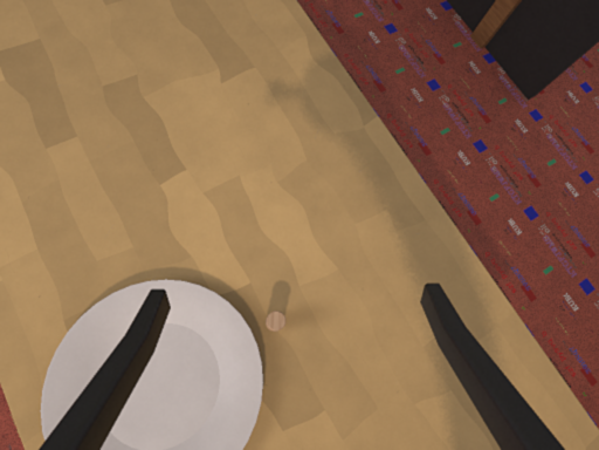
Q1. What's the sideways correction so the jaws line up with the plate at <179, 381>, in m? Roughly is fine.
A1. 0.14 m to the left.

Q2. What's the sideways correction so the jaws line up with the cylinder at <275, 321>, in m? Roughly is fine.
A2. 0.02 m to the left.

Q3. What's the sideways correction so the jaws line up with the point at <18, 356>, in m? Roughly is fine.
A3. 0.32 m to the left.

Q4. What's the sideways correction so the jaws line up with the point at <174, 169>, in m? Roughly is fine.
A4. 0.17 m to the left.

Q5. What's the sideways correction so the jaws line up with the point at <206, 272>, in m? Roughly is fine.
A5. 0.11 m to the left.

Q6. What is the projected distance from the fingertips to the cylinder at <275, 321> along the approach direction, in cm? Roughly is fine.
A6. Roughly 18 cm.

